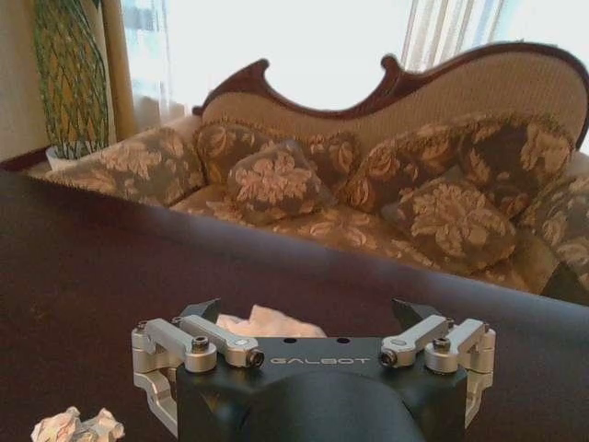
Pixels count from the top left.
Question: Which is the closer of the two, pixel 178,258 or pixel 58,372?
Answer: Closer: pixel 58,372

Question: Which one is deeper in the image, pixel 564,365 or pixel 150,18?
Answer: Farther: pixel 150,18

Question: Is pixel 494,308 farther from the camera than pixel 102,182, or is it the other way around?
Answer: Pixel 102,182 sits farther back.

Question: How far is it from pixel 150,18 over to pixel 58,372?
Answer: Estimated: 250.7 cm.

